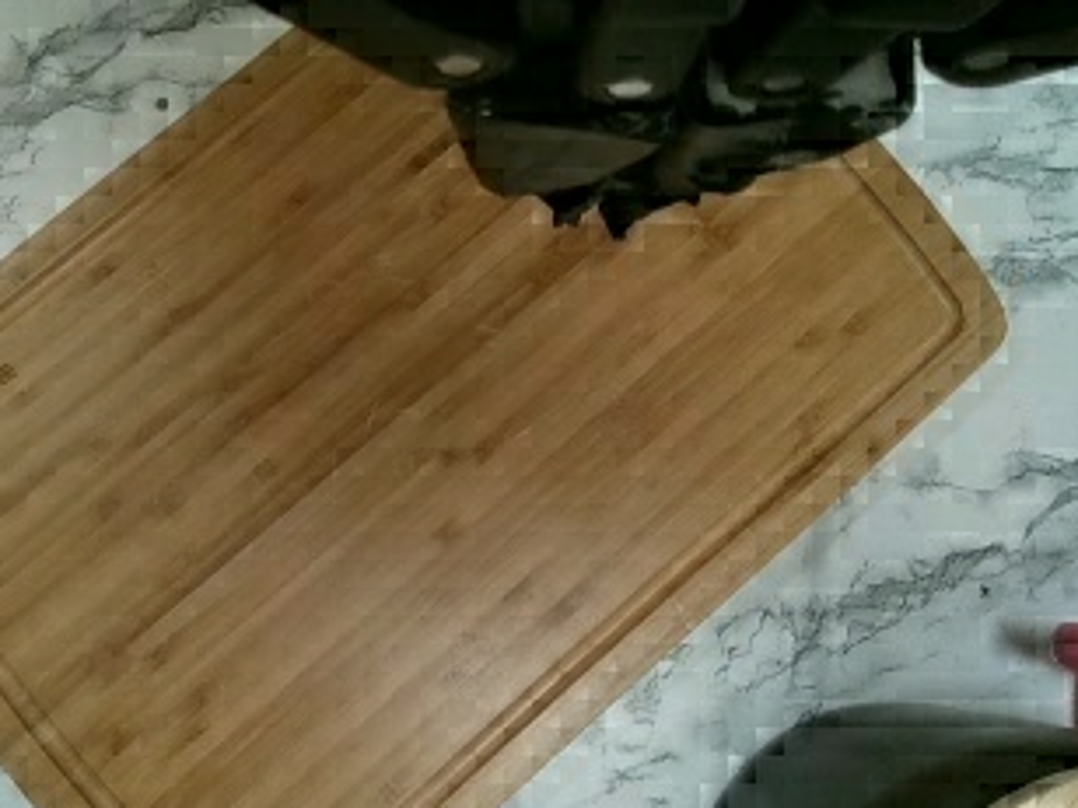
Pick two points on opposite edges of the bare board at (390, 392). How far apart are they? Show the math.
Actual size ≈ 29.6 cm
Endpoints: (172, 128), (631, 684)
Size in the image = sqrt((631 - 172)^2 + (684 - 128)^2) = 721 px
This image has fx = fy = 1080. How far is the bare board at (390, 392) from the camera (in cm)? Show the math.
Distance from the camera = focal length * actual size / size in the image = 1080 * 29.6 / 721 = 44.3 cm
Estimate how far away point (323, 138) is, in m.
0.457
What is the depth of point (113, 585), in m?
0.425
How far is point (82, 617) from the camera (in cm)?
42.3
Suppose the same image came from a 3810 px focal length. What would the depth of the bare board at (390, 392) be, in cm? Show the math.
Distance from the camera = focal length * actual size / size in the image = 3810 * 29.6 / 721 = 156.4 cm
